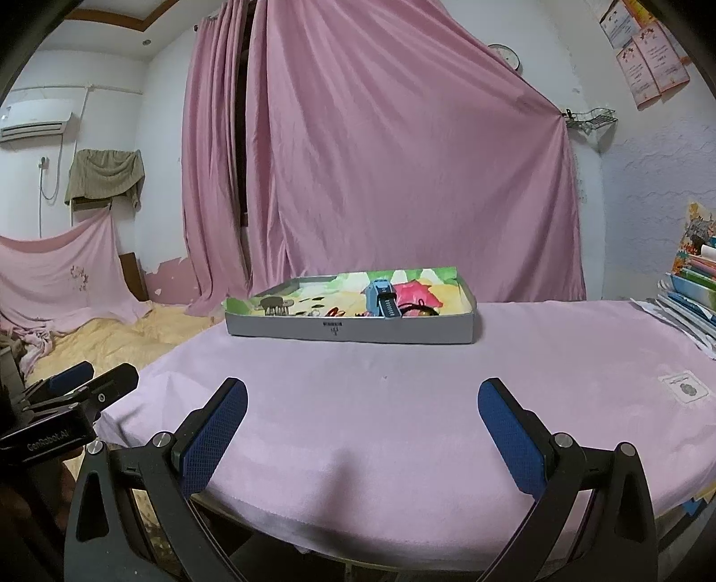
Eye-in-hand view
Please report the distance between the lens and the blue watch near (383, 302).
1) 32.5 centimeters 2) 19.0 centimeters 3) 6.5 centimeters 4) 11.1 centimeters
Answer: 1)
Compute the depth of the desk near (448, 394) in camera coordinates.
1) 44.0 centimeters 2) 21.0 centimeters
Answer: 2)
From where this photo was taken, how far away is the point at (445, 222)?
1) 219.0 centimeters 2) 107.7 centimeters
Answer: 2)
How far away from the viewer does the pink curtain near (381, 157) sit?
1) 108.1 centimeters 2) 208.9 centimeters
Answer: 1)
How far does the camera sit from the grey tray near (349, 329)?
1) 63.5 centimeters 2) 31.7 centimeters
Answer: 2)
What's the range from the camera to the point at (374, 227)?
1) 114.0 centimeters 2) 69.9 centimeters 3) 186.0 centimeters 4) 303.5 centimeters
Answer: 1)
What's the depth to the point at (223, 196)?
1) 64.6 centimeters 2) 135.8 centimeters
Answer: 2)
